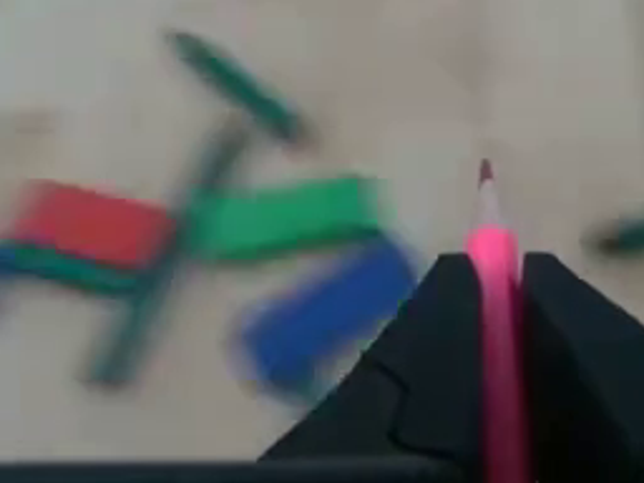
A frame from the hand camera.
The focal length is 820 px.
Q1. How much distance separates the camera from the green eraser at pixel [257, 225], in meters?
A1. I'd estimate 0.224 meters.

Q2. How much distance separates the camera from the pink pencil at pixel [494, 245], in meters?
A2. I'd estimate 0.106 meters.

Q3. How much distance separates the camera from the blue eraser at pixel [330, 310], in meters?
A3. I'd estimate 0.206 meters.

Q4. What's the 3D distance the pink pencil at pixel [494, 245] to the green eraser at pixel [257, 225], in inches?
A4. I'd say 5.2 inches.

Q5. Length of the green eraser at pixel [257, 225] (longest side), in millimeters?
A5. Probably 50 millimeters.

